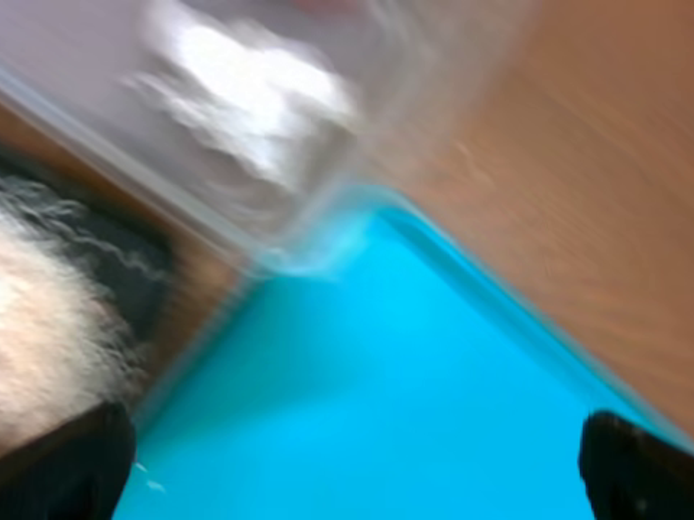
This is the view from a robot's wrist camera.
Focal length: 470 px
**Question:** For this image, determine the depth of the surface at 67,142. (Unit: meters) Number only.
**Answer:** 0.235

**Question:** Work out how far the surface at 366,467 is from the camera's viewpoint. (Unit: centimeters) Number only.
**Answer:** 26.4

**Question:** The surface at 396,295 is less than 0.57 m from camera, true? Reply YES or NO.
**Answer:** YES

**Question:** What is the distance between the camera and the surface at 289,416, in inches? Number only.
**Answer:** 10.1

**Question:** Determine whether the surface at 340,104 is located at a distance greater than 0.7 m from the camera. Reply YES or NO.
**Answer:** NO

